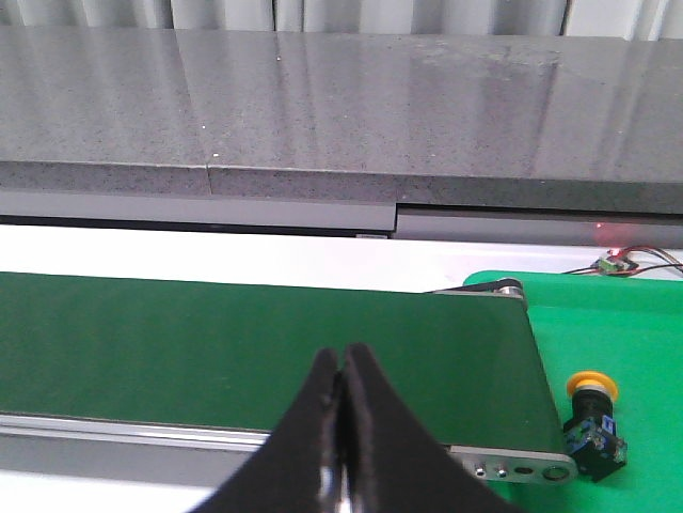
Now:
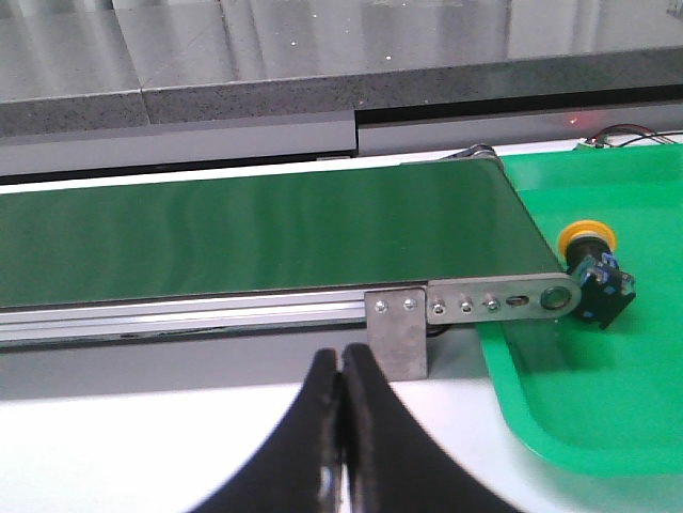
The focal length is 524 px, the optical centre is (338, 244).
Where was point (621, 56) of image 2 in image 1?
[651, 186]
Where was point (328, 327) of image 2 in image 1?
hidden
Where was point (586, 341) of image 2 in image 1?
[578, 491]
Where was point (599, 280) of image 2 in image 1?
[596, 445]
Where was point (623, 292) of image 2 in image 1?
[616, 459]
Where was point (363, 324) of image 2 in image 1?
hidden
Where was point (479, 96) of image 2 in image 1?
[514, 204]
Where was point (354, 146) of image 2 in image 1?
[392, 228]
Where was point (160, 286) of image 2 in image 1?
[225, 414]
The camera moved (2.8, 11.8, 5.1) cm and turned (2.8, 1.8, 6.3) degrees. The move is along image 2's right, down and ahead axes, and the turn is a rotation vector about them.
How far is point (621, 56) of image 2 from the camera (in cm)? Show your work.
In image 1: (651, 186)
Lens distortion: small
Without the rotation = (651, 186) rotated by (-2.8, -1.8, -6.3) degrees = (621, 180)
Shift in y = 180 - 56 = 124 px
Pixels from centre = 180 - 244 = -64 px
Depth = (focal length × move down - pixels from centre × move ahead) / shift = (524 × 11.8 - (-64) × 5.1) / 124 = (6183.2 - (-326.4)) / 124 = 6509.6 / 124 = 52.5 cm
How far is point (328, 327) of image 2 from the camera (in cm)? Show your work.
In image 1: hidden, so can't triangulate
Estimated depth ≈ 36.2 cm
